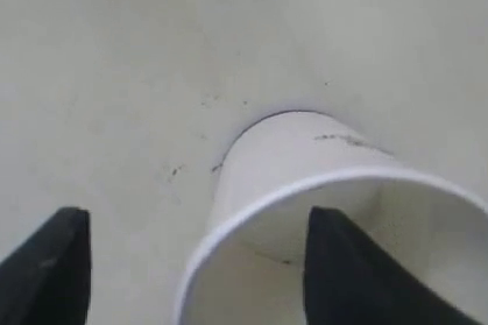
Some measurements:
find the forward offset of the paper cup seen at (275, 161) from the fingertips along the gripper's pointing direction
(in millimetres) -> roughly 14 mm
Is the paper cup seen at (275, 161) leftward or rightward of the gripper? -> right
